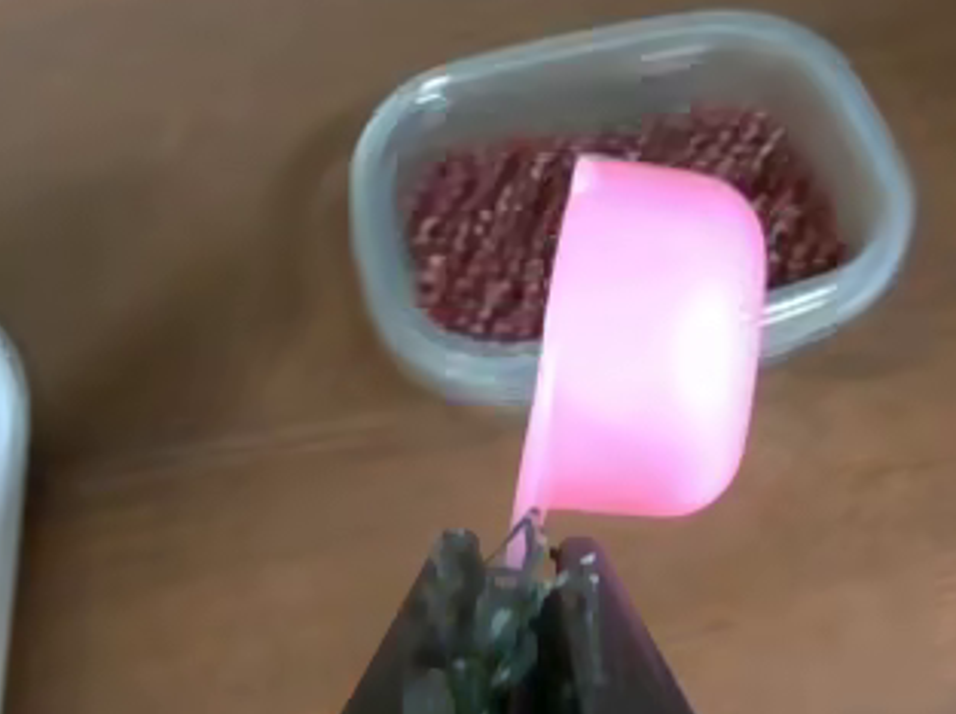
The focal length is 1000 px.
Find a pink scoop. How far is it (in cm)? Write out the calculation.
Position in the image: (636, 440)
Opposite edges: (622, 513), (679, 173)
Size in pixels = √((679 − 622)² + (513 − 173)²) = 345 px
True size ≈ 3.9 cm
Depth = focal length × true size / size in pixels = 1000 × 3.9 / 345 = 11.3 cm
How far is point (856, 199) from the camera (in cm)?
30.6
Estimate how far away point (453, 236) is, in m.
0.315
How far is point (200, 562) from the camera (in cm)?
31.2
